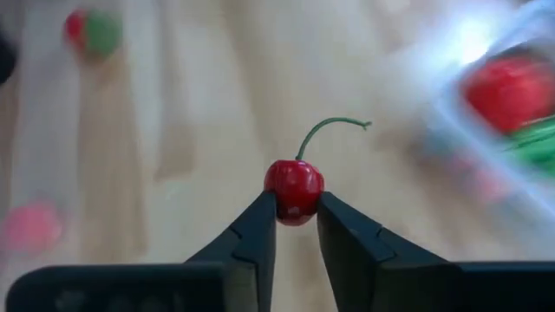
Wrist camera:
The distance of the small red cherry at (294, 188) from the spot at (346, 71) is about 19 centimeters.
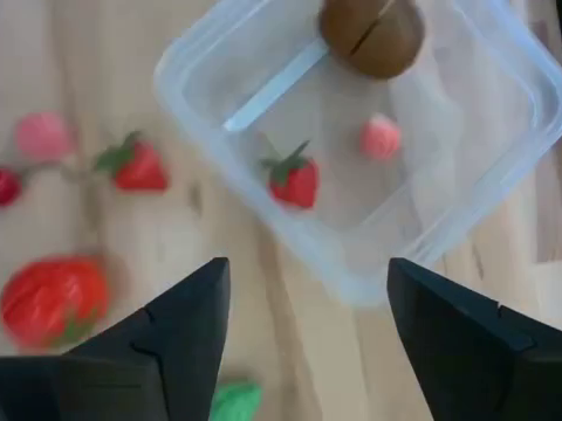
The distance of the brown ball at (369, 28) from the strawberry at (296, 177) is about 10 centimeters.
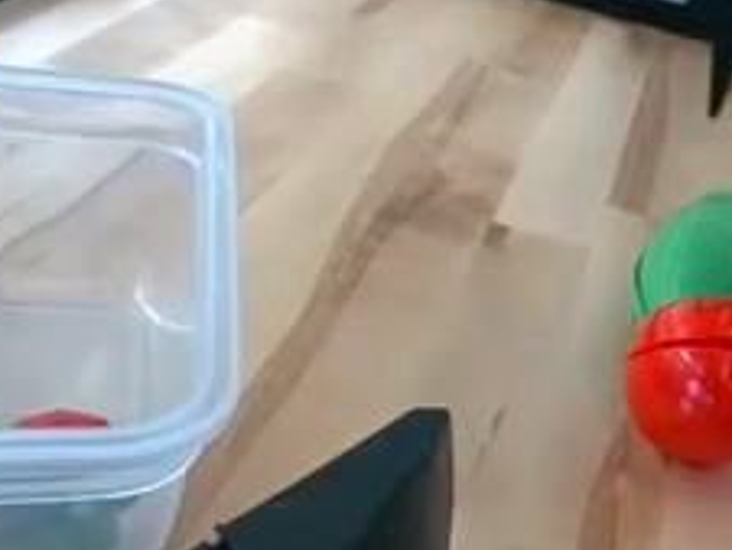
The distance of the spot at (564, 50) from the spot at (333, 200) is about 21 centimeters.
